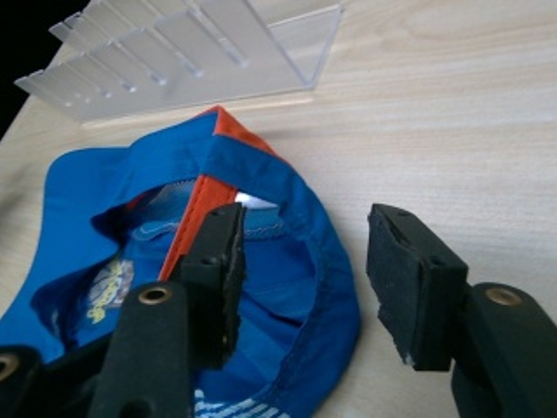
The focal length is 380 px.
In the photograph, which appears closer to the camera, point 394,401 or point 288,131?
point 394,401

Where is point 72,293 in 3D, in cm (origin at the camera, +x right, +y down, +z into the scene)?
(-12.4, 5.1, 22.5)

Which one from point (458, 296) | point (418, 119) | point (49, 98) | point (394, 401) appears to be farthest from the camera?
point (49, 98)

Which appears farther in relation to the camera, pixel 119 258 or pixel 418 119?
pixel 119 258

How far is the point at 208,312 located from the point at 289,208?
71 mm

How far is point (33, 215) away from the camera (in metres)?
0.353

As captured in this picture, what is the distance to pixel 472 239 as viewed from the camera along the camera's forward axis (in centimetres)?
13.0

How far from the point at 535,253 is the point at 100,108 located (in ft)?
1.137

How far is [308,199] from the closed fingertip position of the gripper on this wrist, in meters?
0.032

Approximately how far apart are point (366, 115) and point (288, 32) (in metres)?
0.102

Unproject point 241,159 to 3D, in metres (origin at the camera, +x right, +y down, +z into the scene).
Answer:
(-0.014, -0.019, 0.144)

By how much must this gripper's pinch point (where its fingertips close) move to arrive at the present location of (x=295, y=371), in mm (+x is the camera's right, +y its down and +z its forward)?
(-2, 46, 8)

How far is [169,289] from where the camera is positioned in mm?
68

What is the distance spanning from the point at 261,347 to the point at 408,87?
13.2cm

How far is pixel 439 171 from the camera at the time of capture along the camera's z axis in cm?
14.8

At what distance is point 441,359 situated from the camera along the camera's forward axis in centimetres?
7.3

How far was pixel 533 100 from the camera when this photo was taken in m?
0.141

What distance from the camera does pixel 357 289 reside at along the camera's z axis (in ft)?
0.475

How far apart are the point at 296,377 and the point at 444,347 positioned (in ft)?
0.205

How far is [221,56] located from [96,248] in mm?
136

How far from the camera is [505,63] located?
0.503ft

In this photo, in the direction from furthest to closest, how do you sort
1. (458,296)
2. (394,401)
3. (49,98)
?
1. (49,98)
2. (394,401)
3. (458,296)

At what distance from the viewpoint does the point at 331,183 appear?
0.571 feet

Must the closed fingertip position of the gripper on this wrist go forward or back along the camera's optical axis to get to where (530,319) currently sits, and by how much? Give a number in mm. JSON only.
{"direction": "back", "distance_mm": 52}

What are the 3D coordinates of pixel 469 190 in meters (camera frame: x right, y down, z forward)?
(0.069, -0.007, 0.139)

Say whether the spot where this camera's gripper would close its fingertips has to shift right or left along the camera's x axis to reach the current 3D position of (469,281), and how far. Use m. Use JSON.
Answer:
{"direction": "right", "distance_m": 0.056}

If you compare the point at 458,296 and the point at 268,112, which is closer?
the point at 458,296
